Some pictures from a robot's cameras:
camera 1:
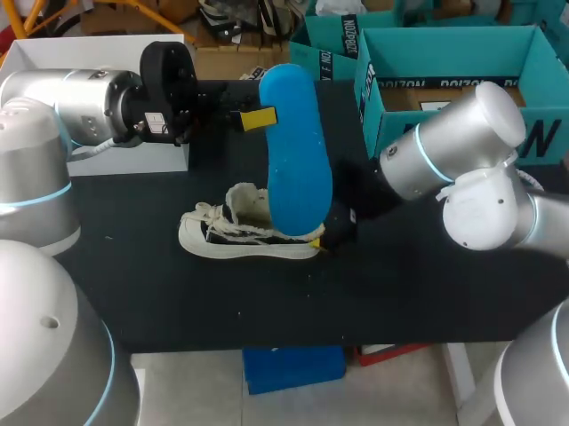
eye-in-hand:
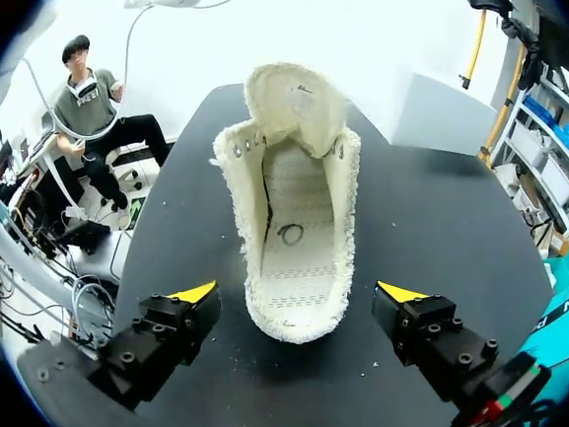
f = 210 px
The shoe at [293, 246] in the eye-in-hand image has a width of 81 mm.
